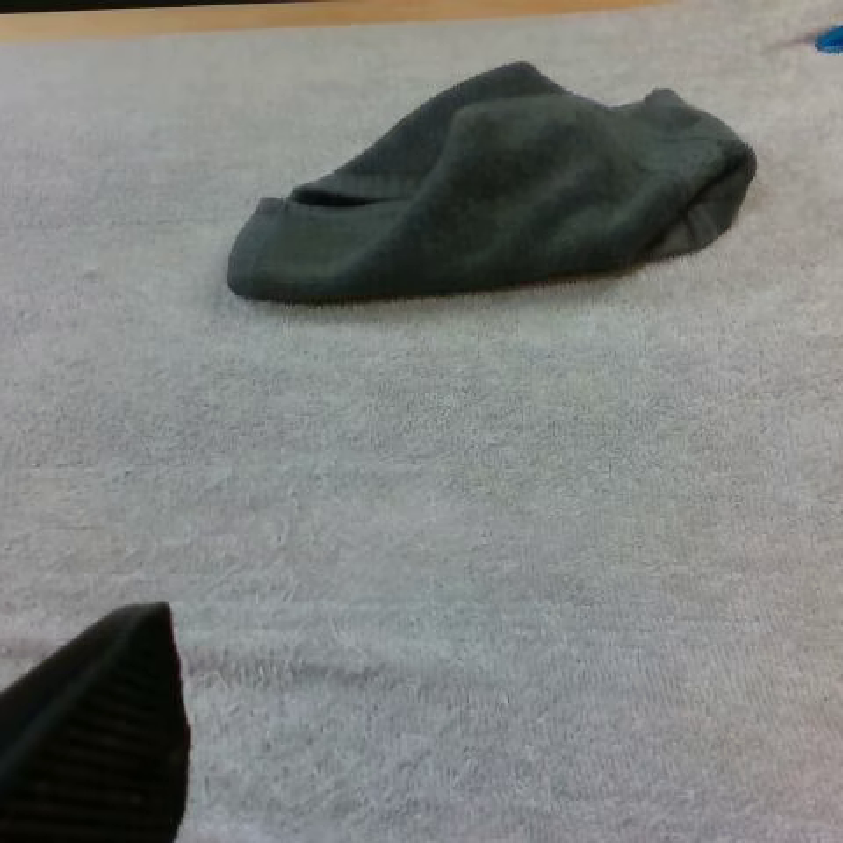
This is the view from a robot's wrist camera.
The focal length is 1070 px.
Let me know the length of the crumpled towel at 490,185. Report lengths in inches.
around 9.8 inches

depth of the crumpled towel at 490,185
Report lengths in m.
About 0.504 metres.

